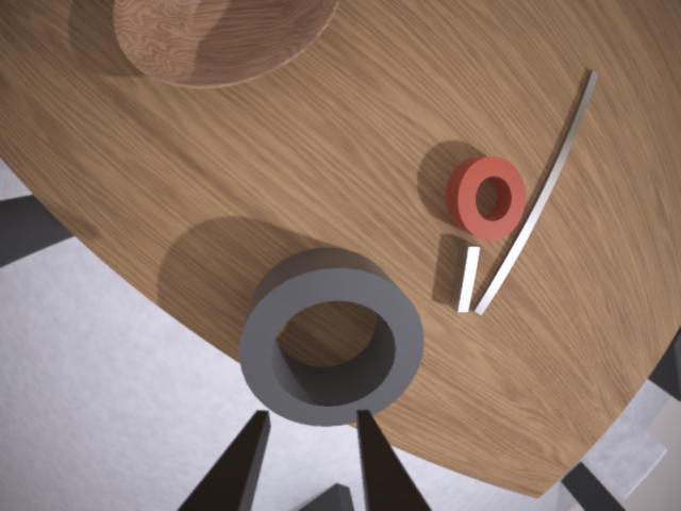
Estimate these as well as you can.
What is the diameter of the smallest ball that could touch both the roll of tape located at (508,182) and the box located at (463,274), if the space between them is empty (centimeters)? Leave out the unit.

0.6

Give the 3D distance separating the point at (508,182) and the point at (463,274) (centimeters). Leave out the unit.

7.4

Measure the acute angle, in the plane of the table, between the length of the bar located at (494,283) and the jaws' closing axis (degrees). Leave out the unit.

59

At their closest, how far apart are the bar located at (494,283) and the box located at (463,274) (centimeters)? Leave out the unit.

1.3

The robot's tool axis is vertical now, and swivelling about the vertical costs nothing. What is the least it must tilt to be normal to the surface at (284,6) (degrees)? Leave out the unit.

45

